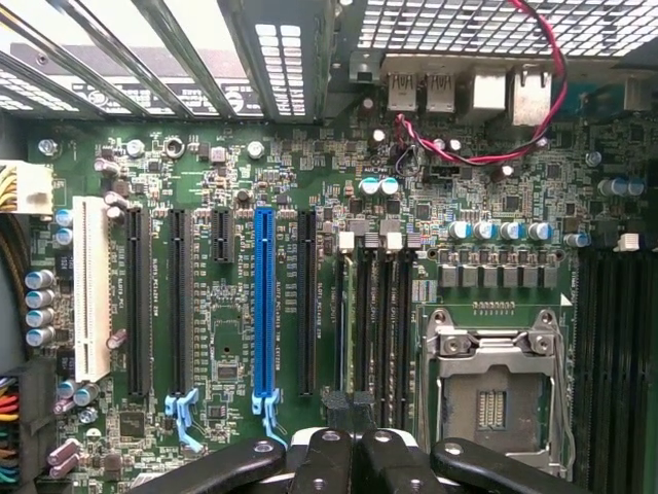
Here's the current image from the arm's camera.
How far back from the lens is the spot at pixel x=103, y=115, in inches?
7.5

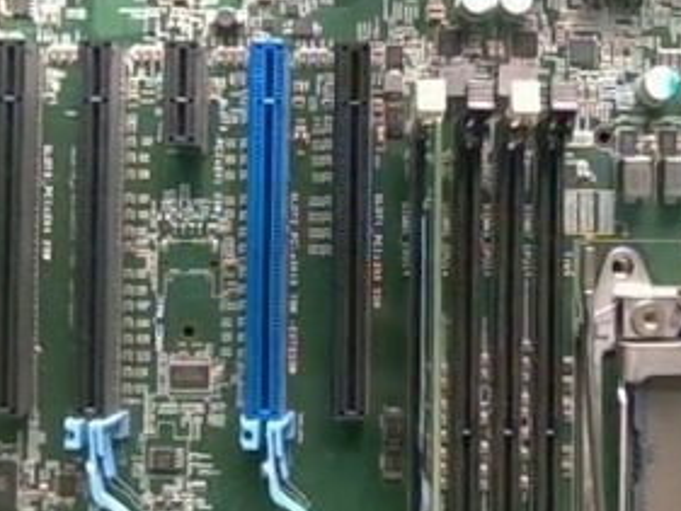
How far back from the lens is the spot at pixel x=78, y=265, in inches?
9.2

